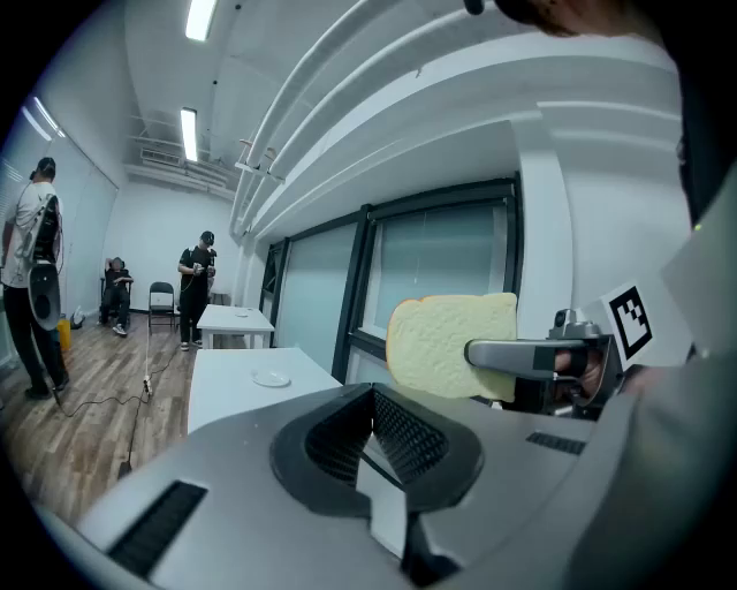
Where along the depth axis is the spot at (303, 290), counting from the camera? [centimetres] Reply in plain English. Close to 182.2 centimetres.
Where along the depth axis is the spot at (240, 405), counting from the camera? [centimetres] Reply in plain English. Close to 43.7 centimetres.
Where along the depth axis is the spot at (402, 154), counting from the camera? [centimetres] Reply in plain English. Close to 61.2 centimetres.
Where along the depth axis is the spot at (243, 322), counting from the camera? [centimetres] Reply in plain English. Close to 130.4 centimetres.
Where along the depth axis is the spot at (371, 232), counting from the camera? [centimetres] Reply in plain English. Close to 109.9 centimetres.
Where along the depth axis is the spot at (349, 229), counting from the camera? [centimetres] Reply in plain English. Close to 135.7 centimetres.
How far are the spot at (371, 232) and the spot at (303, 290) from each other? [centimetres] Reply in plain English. I get 109.4 centimetres.
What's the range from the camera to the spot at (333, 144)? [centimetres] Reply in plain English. 83.3 centimetres or so.
